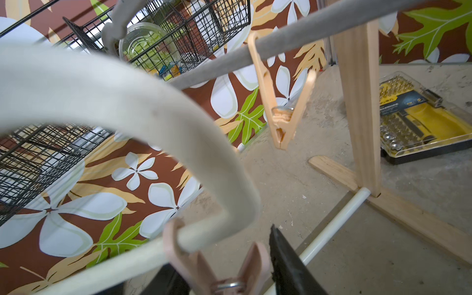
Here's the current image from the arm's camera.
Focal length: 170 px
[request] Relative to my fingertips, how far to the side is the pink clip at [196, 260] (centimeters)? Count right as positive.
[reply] -1.5
